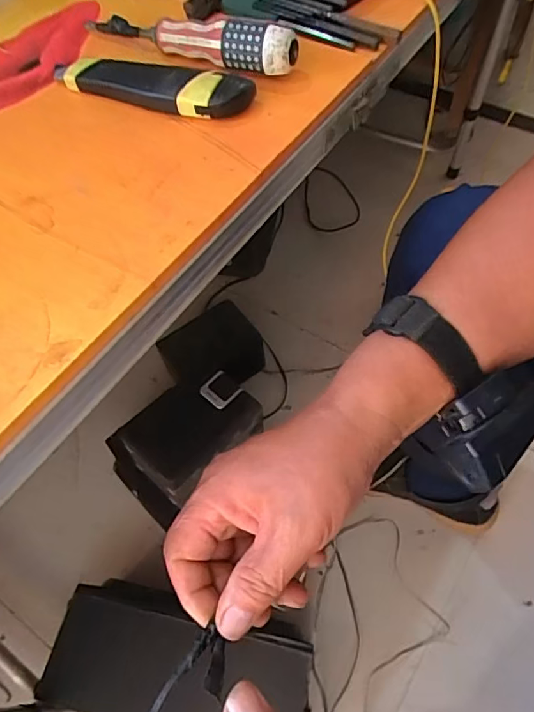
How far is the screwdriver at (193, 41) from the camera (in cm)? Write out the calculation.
Opposite edges: (88, 23), (296, 61)
True size across the line of sight: about 15.9 cm
Size in pixels = sqrt((296 - 88)^2 + (61 - 23)^2) = 211 px
Focal length: about 500 px
Depth = focal length * true size / size in pixels = 500 * 15.9 / 211 = 37.7 cm
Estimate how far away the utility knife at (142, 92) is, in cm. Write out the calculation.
Opposite edges: (53, 75), (253, 101)
True size across the line of sight: about 14.4 cm
Size in pixels = sqrt((253 - 53)^2 + (101 - 75)^2) = 202 px
Depth = focal length * true size / size in pixels = 500 * 14.4 / 202 = 35.6 cm
